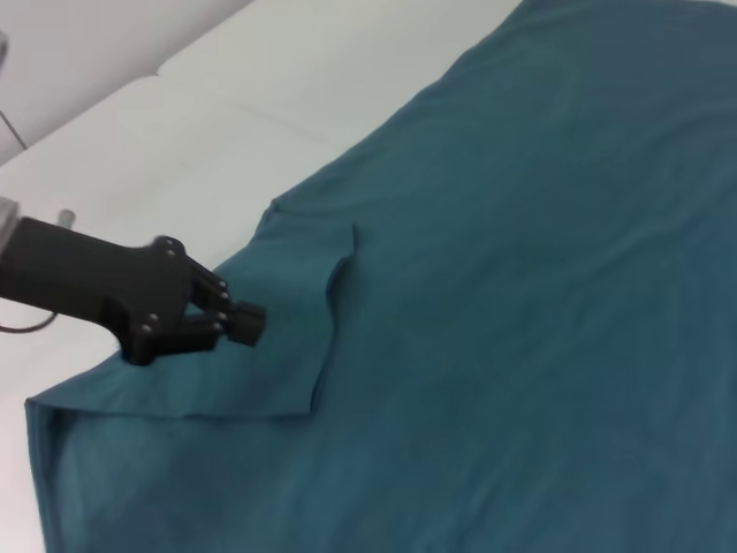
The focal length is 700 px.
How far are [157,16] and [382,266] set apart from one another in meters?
0.515

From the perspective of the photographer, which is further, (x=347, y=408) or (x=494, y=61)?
(x=494, y=61)

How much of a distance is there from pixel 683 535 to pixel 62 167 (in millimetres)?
677

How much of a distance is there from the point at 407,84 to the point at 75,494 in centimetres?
47.5

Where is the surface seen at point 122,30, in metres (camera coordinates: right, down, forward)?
(-0.294, -0.287, 0.817)

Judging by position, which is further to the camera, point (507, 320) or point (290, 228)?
point (290, 228)

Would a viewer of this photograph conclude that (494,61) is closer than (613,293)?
No

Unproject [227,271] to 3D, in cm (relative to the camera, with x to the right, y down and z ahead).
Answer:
(-11.8, -0.5, 55.6)

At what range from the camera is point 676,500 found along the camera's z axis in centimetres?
35.1

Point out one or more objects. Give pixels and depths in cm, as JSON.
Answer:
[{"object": "bare white tabletop", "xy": [206, 126], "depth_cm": 74.0}]

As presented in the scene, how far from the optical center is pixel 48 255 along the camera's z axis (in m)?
0.379

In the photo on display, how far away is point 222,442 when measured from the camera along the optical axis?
0.443 m

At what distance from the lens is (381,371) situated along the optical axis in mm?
450

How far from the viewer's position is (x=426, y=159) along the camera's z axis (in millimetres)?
600

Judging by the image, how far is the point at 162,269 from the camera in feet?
1.350

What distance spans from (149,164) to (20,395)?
0.281 metres

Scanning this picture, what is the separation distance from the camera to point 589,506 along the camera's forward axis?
1.180ft

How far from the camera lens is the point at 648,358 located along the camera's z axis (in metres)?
0.410
